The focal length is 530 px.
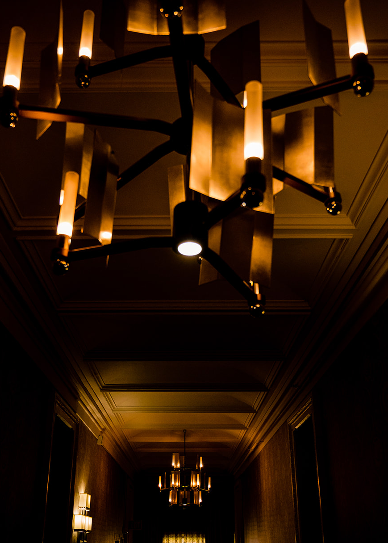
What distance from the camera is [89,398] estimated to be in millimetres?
7825

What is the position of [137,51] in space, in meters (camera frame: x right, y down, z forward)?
(-0.27, -1.04, 2.55)

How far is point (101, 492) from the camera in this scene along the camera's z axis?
9448mm

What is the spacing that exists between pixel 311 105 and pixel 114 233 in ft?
5.49

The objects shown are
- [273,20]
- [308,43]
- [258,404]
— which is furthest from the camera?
[258,404]

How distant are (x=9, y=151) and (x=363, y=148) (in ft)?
6.95

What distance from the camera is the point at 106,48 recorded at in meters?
2.52

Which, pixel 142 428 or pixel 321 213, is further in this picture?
pixel 142 428

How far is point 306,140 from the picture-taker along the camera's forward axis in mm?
1728

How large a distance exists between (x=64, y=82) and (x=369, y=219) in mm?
2177

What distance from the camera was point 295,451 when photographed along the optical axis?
719 cm

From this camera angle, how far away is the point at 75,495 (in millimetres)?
7143

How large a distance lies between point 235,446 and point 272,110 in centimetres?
1180

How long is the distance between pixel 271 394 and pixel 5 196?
5.28 metres

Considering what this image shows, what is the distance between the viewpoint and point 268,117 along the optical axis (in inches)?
57.4

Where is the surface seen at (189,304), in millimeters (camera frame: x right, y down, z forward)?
(-42, 311, 4967)

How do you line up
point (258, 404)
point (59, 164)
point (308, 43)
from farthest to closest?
point (258, 404) → point (59, 164) → point (308, 43)

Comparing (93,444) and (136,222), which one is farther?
(93,444)

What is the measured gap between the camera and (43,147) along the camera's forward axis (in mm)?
3292

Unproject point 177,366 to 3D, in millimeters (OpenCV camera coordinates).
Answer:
(-232, 1304, 7248)

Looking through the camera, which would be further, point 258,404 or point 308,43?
point 258,404

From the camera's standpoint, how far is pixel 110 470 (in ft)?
35.4

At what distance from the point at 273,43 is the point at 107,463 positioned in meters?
9.44
